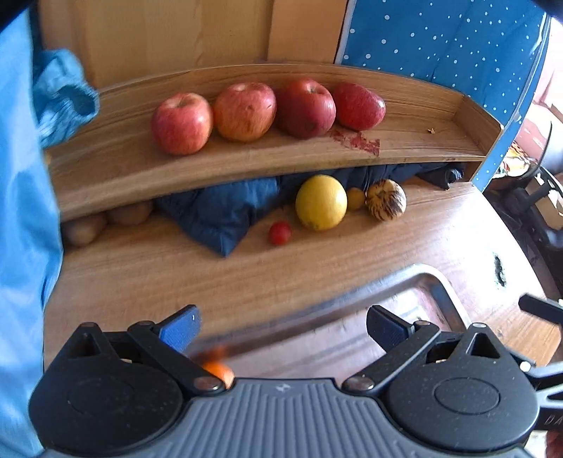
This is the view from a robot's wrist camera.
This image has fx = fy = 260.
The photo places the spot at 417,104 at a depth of 34 cm.
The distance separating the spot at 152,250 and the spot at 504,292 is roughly 45 cm.
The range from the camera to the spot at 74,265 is 22 cm.
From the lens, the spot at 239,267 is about 25 cm away.
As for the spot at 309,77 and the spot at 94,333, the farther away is the spot at 309,77.
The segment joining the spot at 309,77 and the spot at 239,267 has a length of 24 cm.
